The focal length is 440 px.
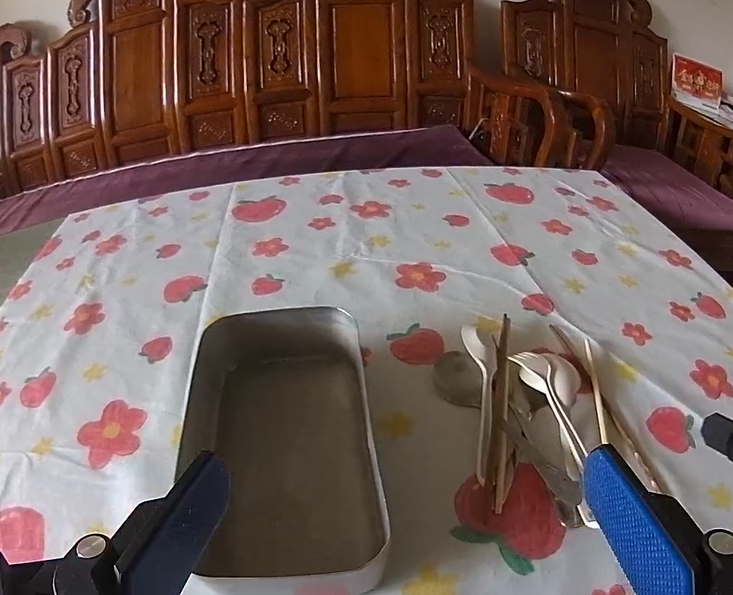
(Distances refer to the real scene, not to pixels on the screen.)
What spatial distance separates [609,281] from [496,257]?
0.142 metres

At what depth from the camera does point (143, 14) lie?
1.041m

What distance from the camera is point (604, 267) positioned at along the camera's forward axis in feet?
1.618

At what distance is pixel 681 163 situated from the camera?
125.8cm

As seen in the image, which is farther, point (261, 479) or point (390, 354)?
point (390, 354)

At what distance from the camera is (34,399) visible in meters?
0.337

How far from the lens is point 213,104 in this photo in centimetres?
119.7

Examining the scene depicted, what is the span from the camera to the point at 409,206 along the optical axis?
613 millimetres

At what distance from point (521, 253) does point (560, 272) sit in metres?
0.055

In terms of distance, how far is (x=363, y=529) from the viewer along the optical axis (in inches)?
9.98

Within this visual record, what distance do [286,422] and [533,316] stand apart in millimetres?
259

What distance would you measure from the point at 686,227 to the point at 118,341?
1.181 m

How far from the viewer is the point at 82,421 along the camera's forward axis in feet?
1.053

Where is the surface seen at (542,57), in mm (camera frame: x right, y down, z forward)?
(564, -816, 1232)

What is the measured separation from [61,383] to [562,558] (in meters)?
0.455

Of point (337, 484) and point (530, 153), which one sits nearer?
point (337, 484)

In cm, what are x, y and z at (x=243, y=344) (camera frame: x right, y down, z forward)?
(-10.2, 3.7, 35.5)

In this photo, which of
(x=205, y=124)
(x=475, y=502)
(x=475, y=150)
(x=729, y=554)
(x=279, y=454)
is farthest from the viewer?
(x=205, y=124)

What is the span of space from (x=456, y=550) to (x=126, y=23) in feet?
5.083

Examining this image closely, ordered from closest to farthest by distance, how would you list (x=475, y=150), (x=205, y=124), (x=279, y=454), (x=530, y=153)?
(x=279, y=454)
(x=530, y=153)
(x=475, y=150)
(x=205, y=124)

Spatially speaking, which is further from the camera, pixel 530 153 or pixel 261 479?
pixel 530 153

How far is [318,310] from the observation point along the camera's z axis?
34.9cm

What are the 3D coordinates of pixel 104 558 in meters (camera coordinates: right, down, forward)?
(-0.052, 0.048, 0.063)
